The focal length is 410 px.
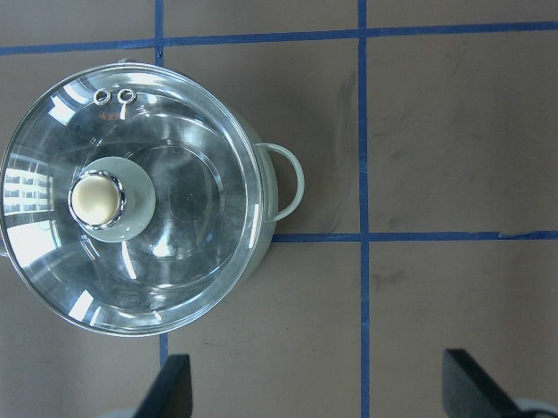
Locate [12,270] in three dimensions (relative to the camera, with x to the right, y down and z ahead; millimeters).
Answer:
(-335, 77, 522)

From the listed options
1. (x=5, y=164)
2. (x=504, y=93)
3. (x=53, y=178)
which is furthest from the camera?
(x=504, y=93)

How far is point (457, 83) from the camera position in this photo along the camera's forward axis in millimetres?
463

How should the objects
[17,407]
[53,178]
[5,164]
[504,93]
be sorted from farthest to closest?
[17,407]
[504,93]
[53,178]
[5,164]

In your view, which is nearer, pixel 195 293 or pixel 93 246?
pixel 195 293

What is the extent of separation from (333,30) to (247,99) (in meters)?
0.127

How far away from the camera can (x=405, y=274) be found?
47.6cm

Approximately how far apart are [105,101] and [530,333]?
1.699ft

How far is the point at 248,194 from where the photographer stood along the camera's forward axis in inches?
14.30

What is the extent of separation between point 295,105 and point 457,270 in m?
0.268

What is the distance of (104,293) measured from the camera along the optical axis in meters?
0.399

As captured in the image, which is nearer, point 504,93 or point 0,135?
point 504,93

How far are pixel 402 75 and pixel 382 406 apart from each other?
38.7 centimetres

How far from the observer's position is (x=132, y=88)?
0.374m

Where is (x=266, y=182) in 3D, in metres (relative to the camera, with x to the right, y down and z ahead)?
(-0.011, -0.024, 0.369)

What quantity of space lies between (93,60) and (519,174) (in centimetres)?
51.9

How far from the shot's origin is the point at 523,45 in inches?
17.92

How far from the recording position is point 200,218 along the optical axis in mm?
423

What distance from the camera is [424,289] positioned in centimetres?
47.5

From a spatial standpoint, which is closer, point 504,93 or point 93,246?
point 93,246

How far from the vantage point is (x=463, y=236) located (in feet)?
1.538

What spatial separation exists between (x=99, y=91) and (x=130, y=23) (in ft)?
0.553

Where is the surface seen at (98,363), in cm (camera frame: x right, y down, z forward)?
(-22.4, 19.1, 51.5)
